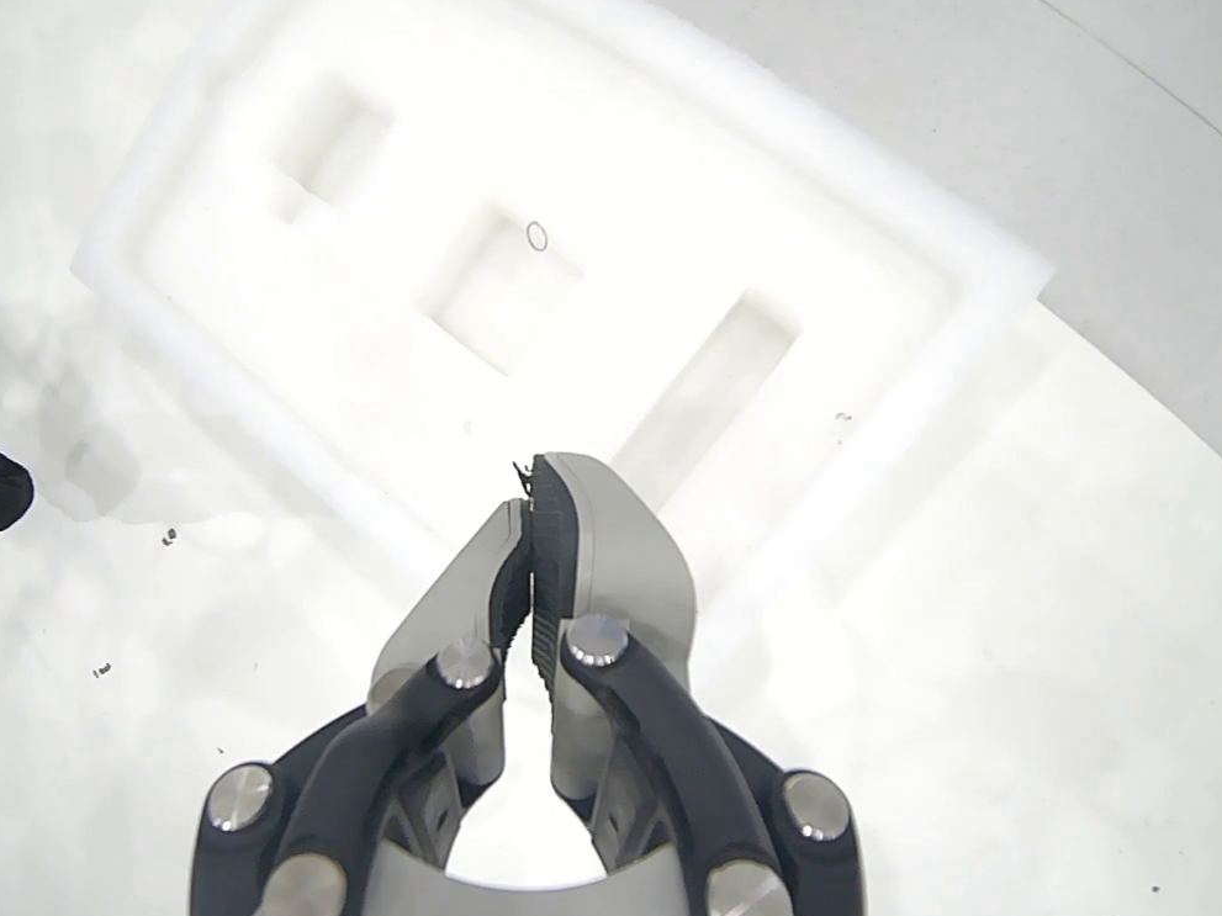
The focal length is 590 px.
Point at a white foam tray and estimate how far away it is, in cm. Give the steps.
Position in the image: (444, 210)
Edge pixels: (365, 531), (706, 39)
Size in the image = sqrt((706 - 365)^2 + (531 - 39)^2) = 599 px
Physical size ≈ 20.5 cm
Distance = focal length * physical size / size in the image = 590 * 20.5 / 599 = 20.2 cm
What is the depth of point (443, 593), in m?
0.10
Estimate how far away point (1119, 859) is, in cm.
19.5
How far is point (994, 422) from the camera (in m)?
0.20
